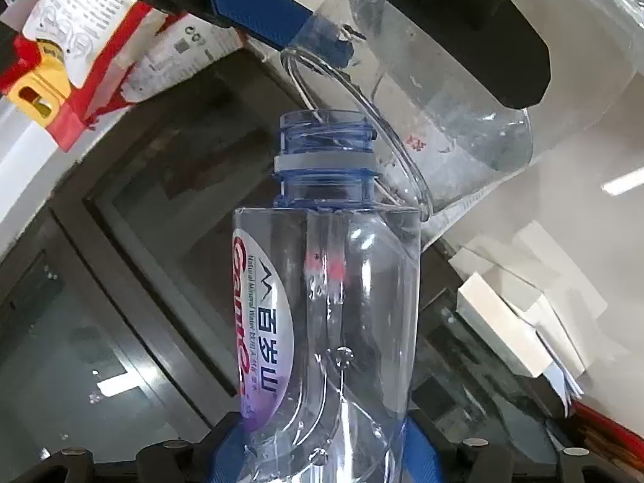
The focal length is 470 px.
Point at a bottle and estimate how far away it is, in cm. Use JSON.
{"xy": [326, 264], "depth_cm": 11.6}
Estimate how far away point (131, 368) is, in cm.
89.7
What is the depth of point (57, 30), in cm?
50.3
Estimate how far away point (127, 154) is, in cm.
88.8
